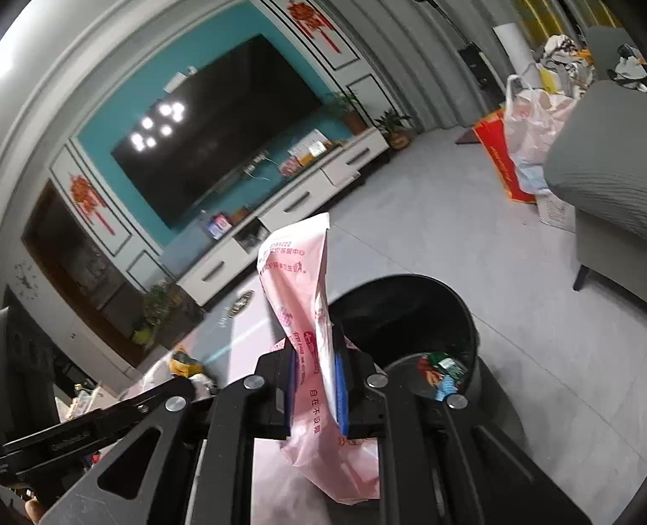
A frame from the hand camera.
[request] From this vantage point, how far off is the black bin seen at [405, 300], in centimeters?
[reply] Around 29.9 centimeters.
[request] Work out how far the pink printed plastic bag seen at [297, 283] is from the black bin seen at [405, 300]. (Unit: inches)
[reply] 8.7 inches
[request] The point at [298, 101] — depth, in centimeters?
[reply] Close to 188.9 centimeters.
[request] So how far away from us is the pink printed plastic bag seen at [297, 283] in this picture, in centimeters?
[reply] I'd estimate 10.9 centimeters.
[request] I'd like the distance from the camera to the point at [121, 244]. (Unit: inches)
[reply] Depth: 73.1 inches.
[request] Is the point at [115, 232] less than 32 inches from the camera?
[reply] No.
